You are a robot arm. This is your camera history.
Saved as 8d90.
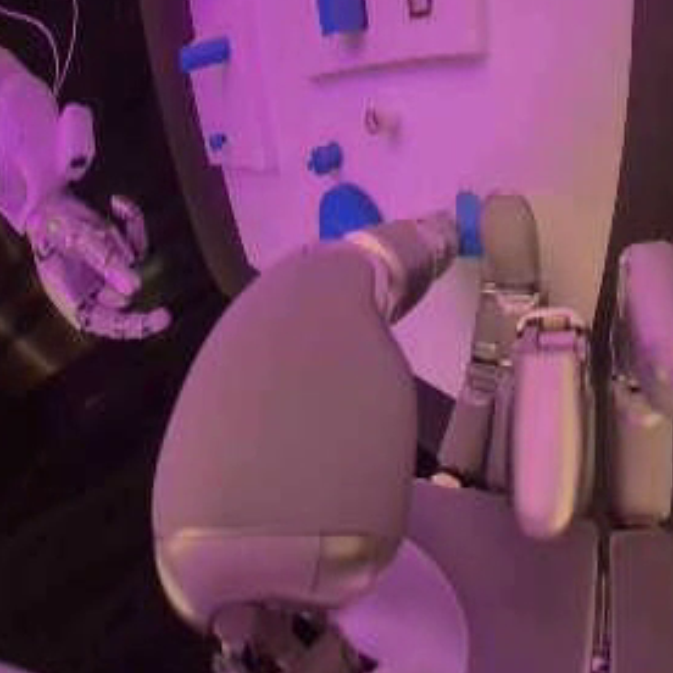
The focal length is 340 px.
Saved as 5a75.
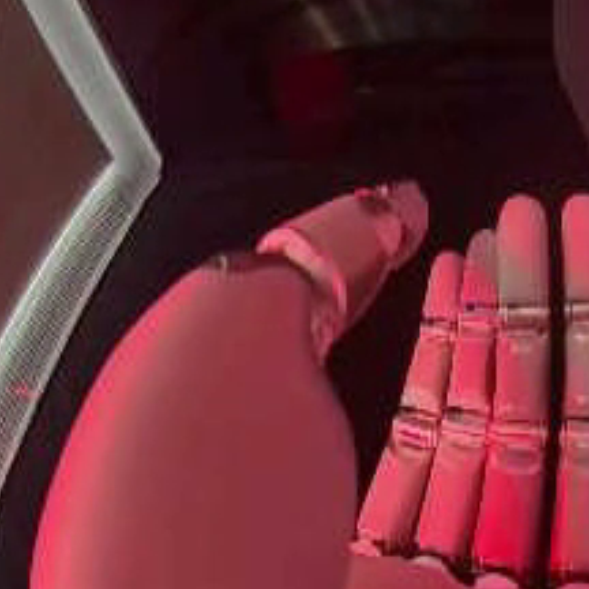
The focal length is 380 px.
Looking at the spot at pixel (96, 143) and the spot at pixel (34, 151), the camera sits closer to the spot at pixel (34, 151).
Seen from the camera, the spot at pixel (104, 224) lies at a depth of 154 cm.
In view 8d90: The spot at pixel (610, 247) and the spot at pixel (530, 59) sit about 6 cm from each other.
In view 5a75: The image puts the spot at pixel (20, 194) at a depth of 130 cm.
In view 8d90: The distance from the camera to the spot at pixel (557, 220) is 10 cm.
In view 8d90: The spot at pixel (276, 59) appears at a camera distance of 19 cm.
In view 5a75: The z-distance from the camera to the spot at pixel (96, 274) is 146 cm.
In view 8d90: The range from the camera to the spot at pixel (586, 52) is 7 cm.
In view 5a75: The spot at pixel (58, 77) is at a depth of 146 cm.
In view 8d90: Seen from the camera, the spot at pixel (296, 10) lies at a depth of 15 cm.
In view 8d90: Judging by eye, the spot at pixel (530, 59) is 8 cm from the camera.
